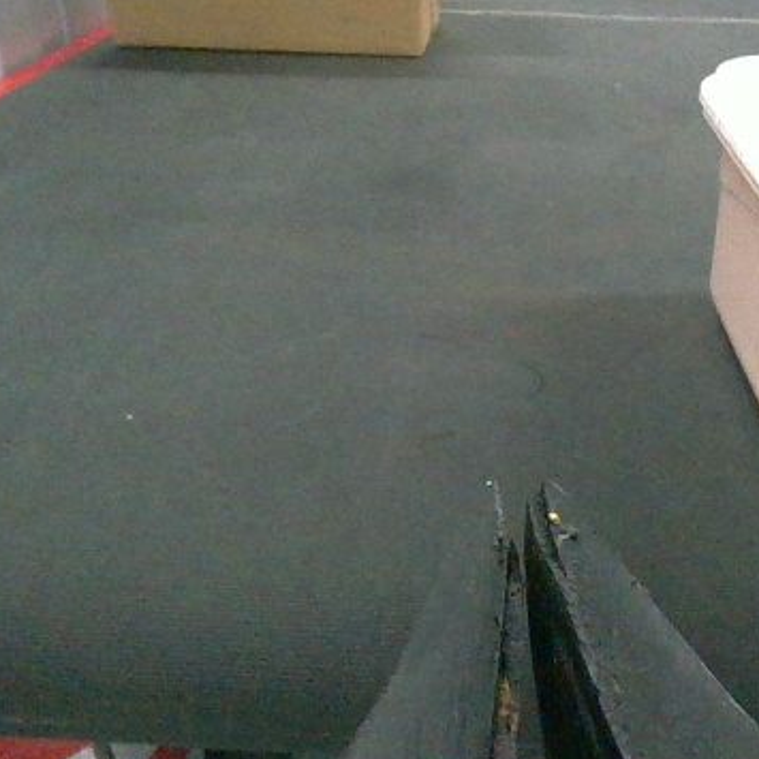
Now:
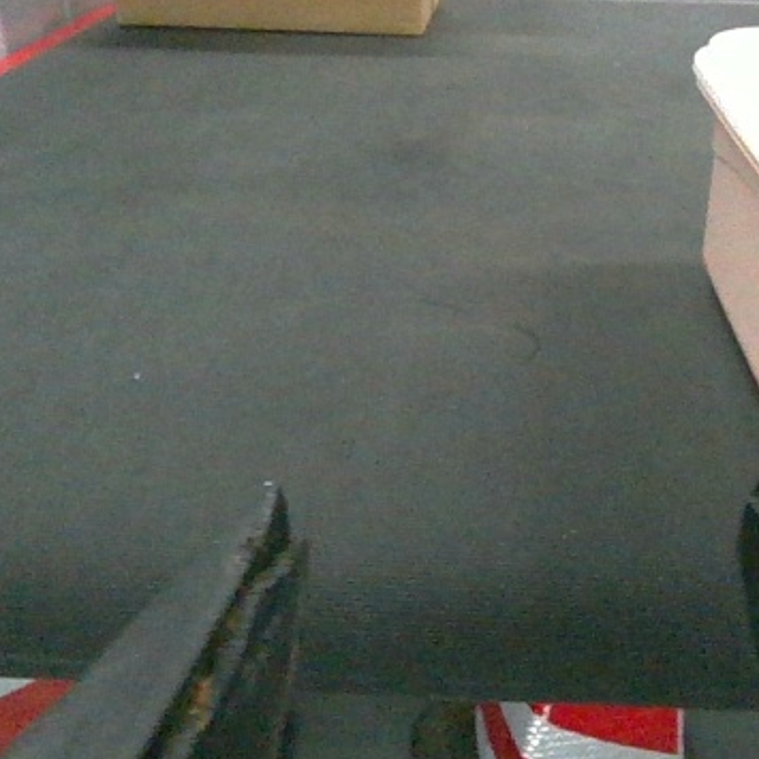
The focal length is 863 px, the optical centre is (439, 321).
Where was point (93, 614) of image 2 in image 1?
[79, 673]
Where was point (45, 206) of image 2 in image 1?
[38, 234]
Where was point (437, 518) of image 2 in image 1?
[437, 569]
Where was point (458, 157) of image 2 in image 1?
[458, 182]
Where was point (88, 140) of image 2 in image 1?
[83, 165]
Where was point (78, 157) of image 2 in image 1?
[72, 182]
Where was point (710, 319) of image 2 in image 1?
[717, 353]
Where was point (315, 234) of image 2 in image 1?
[313, 263]
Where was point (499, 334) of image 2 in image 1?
[501, 370]
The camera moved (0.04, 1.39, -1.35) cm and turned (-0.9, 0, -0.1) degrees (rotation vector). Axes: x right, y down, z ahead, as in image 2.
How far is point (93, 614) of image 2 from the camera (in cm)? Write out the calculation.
Match in image 1: (79, 673)
Lens distortion: small
With the camera's turn undone = (79, 673) rotated by (0.9, 0, 0.1) degrees = (81, 657)
Shift in y = 657 - 614 = 43 px
Pixels from centre = 657 - 321 = 336 px
Depth = (focal length * move down - pixels from centre * move ahead) / shift = (863 * 1.39 - 336 * (-1.35)) / 43 = (1199.57 - (-453.6)) / 43 = 1653.17 / 43 = 38.4 cm
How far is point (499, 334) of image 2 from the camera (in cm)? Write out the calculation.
Match in image 1: (501, 370)
Lens distortion: small
With the camera's turn undone = (501, 370) rotated by (0.9, 0, 0.1) degrees = (501, 357)
Shift in y = 357 - 334 = 23 px
Pixels from centre = 357 - 321 = 36 px
Depth = (focal length * move down - pixels from centre * move ahead) / shift = (863 * 1.39 - 36 * (-1.35)) / 23 = (1199.57 - (-48.6)) / 23 = 1248.17 / 23 = 54.3 cm
